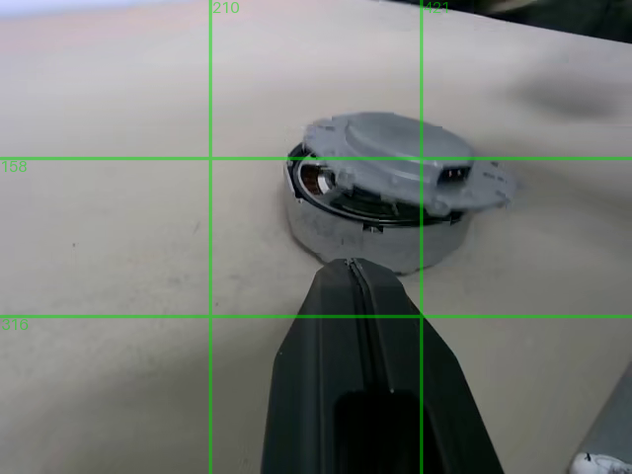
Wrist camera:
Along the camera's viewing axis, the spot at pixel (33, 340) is 13.7 cm out.
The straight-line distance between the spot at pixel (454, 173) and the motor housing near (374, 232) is 3.9 cm.
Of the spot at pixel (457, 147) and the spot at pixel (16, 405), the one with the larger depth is the spot at pixel (457, 147).
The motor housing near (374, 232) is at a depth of 14.9 cm.
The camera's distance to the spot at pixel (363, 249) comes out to 15.5 cm.
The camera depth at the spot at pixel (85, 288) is 15.6 cm.
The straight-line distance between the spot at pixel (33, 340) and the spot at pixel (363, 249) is 12.6 cm.
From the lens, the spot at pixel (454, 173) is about 15.1 cm away.
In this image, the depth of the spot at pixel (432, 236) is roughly 15.3 cm.
